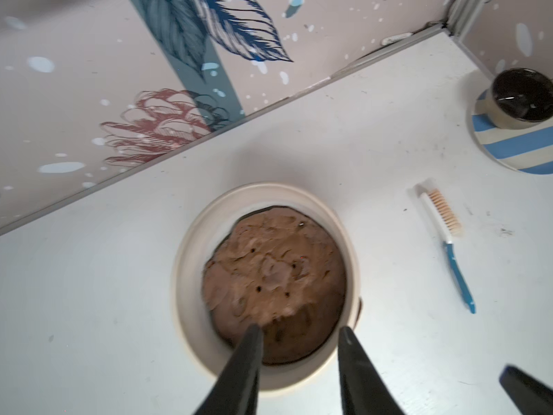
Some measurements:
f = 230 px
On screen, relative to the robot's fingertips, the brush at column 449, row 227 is higher.
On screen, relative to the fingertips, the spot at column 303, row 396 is lower.
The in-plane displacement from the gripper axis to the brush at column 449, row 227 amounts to 25 cm right and 12 cm down.
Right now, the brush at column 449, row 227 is 38 cm from the gripper tips.
